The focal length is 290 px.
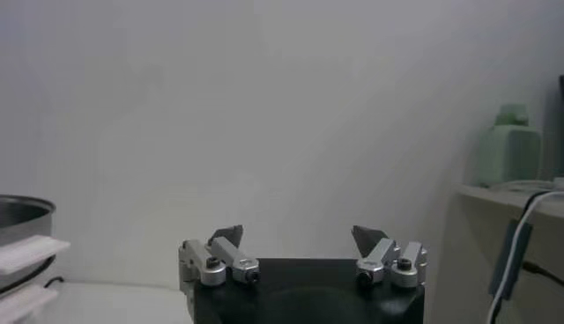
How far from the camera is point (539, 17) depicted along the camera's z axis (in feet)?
1.994

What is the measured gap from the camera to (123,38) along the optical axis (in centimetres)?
61.8

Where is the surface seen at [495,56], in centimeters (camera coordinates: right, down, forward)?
(44.6, -23.1, 61.4)

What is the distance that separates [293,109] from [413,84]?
10.27 inches

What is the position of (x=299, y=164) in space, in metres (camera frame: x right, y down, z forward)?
(0.030, -0.003, 0.633)

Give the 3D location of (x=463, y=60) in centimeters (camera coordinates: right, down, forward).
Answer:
(37.7, -22.3, 61.5)

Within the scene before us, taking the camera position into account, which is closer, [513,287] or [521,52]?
[513,287]

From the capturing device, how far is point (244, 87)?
620 mm

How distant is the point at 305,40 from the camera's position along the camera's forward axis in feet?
2.011

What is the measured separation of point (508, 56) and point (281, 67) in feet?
1.578

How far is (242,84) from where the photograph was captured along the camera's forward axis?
24.41 inches

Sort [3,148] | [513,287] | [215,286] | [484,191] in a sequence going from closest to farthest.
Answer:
1. [215,286]
2. [513,287]
3. [484,191]
4. [3,148]

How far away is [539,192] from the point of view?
1.612 feet

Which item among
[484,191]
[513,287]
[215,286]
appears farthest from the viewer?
[484,191]

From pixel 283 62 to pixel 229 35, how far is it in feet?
0.416

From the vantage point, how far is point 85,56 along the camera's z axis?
0.621 m

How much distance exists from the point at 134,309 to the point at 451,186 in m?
0.702

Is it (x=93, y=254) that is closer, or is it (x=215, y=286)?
(x=215, y=286)

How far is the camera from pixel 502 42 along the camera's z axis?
0.612 metres

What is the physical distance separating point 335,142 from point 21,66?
695mm

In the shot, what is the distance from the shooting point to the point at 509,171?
0.566 meters

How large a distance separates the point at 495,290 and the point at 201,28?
71.0 cm

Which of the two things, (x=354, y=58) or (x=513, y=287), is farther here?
(x=354, y=58)
